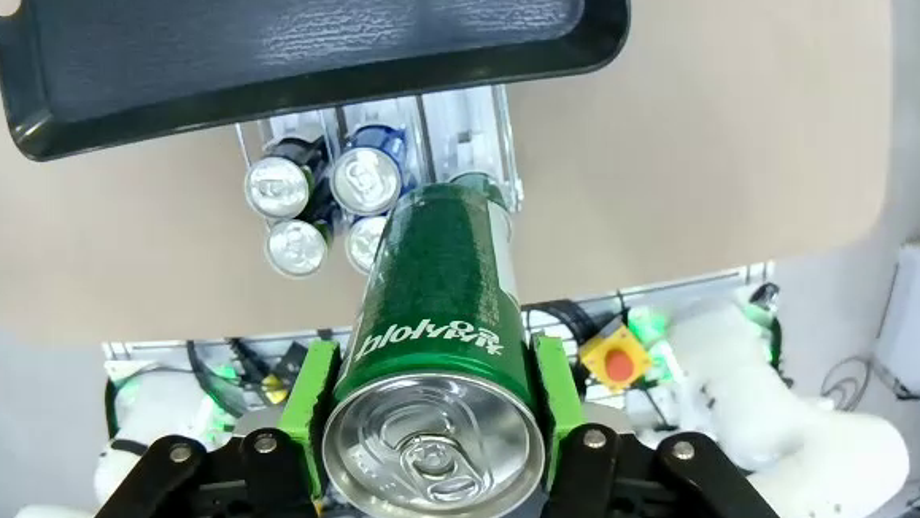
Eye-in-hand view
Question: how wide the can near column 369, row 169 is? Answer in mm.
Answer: About 50 millimeters.

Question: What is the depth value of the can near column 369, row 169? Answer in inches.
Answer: About 16.4 inches.

